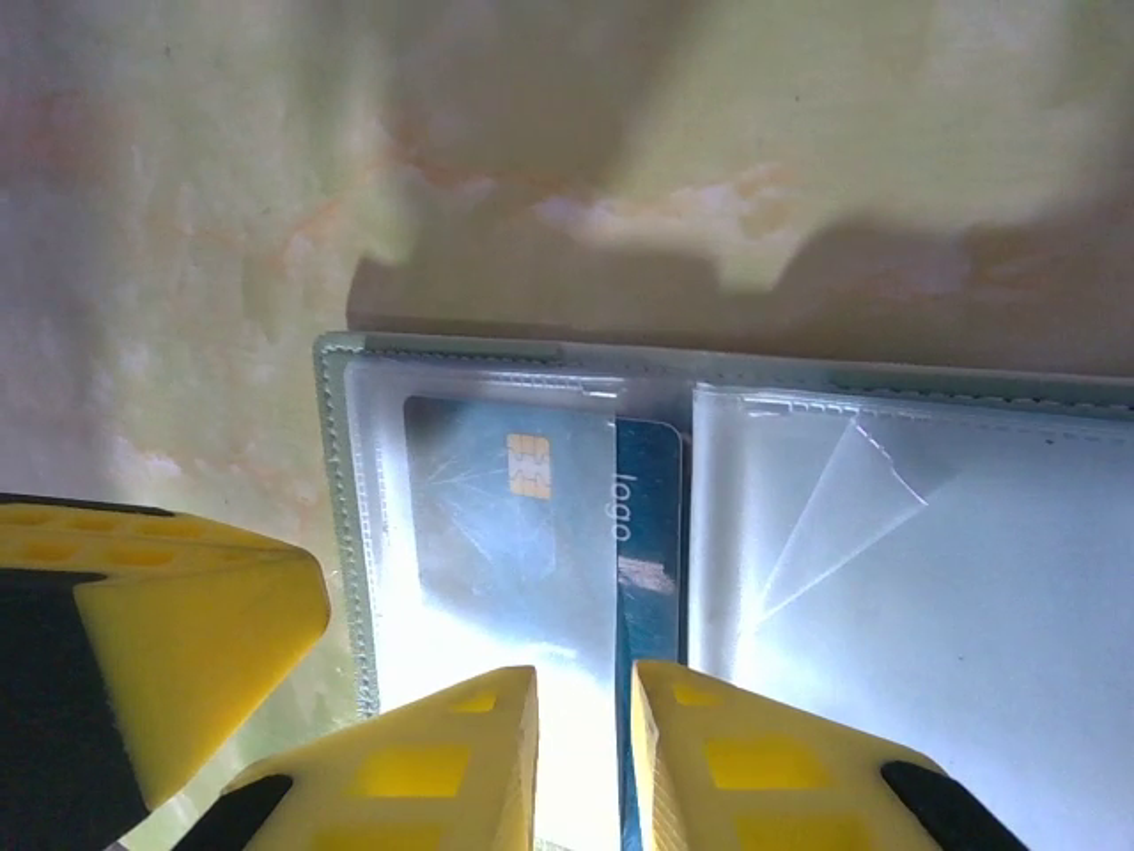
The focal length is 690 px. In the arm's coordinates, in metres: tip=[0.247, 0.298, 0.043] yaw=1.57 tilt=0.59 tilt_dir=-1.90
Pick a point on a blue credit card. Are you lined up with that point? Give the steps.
Blue credit card: pixel (647, 515)
Spot straight below the gripper: (662, 617)
Error right in the image ≈ -0.002 m
Error up in the image ≈ 0.018 m
Image right, in the arm's axes = (cos(yaw), sin(yaw)) = (cos(1.57), sin(1.57)) = (0.001, 1.000)
Image up, in the arm's axes = (-sin(yaw), cos(yaw)) = (-1.000, 0.001)
Move = error right × image right + error up × image up = -0.002 × (0.001, 1.000) + 0.018 × (-1.000, 0.001) = (-0.018, -0.002) m
Target = tip + move = (0.247, 0.298) + (-0.018, -0.002) = (0.229, 0.296) m
Length of the move = √((-0.018)² + (-0.002)²) = 0.018 m
Lined up (within 0.02 m)? 0.018 < 0.02, so yes
